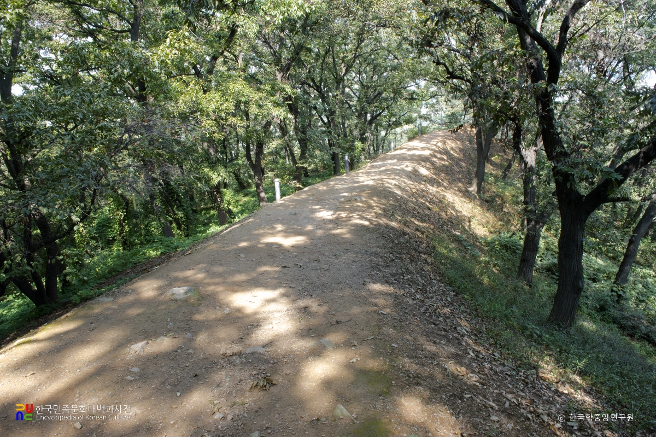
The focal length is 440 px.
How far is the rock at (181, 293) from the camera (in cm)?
560.0
